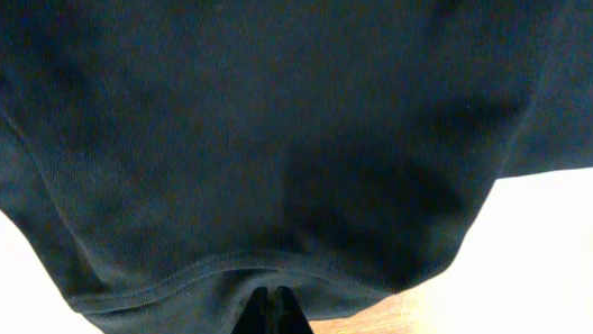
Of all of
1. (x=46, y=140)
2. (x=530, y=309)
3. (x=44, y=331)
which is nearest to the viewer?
(x=46, y=140)

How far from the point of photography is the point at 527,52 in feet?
0.442

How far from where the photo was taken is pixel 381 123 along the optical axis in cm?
14.8

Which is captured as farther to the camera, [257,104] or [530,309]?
[530,309]

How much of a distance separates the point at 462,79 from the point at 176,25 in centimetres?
10.5

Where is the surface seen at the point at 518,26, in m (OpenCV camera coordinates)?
(0.078, -0.049, 0.132)

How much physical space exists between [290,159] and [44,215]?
4.36 inches

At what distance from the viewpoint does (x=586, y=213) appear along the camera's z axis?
20.3 cm

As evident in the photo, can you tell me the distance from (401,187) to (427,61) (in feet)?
0.159

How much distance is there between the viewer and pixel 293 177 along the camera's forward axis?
0.152 metres

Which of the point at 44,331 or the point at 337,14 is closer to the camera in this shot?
the point at 337,14

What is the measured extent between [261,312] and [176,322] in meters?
0.100

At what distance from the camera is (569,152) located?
0.169 metres

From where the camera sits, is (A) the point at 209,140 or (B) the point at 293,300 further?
(A) the point at 209,140

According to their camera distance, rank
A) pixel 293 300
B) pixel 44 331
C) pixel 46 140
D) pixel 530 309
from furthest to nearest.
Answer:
pixel 530 309 > pixel 44 331 > pixel 46 140 > pixel 293 300

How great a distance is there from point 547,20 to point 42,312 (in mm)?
275

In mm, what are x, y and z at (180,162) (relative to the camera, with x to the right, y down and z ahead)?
(-46, -2, 142)

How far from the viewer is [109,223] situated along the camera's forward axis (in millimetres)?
137

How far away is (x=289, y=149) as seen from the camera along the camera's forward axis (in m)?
0.149

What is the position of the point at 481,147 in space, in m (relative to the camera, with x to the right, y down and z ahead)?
(0.069, -0.007, 0.140)

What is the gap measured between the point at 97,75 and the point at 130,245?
0.066 meters

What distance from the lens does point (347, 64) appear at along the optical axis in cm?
13.9

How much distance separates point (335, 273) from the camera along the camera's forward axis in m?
0.148
